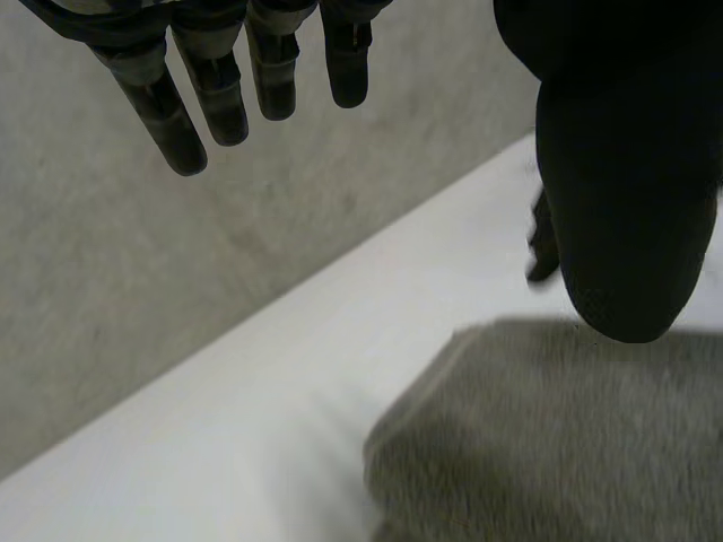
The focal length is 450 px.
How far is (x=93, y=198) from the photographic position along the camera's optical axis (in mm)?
573

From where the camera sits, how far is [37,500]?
0.481 m

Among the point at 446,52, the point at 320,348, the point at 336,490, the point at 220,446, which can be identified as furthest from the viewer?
the point at 446,52

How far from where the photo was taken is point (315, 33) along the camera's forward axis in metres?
0.678

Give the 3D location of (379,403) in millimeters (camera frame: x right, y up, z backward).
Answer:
(14, -107, -366)

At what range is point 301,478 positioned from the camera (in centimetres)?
33.1

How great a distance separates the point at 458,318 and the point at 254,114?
439 mm

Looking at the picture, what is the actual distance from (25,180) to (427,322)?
0.513 m

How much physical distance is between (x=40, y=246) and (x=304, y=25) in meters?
0.483

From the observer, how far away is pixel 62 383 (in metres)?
0.588

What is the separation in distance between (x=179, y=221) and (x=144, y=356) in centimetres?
19.9

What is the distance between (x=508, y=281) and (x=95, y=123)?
0.541 meters

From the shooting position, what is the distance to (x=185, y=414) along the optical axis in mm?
497

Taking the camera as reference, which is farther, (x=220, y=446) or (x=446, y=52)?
(x=446, y=52)

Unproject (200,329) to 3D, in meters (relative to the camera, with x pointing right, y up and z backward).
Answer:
(-0.243, -0.082, -0.664)

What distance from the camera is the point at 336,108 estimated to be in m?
0.713

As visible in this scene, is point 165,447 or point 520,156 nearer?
point 165,447

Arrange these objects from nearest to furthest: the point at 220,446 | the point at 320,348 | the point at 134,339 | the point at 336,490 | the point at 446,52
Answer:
1. the point at 336,490
2. the point at 220,446
3. the point at 320,348
4. the point at 134,339
5. the point at 446,52

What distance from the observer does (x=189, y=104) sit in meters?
0.609

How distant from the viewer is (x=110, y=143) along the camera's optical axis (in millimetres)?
573

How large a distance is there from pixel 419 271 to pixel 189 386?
32.7 centimetres

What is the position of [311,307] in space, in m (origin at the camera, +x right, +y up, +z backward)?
(-0.071, -0.045, -0.610)

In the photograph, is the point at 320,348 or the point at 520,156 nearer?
the point at 320,348
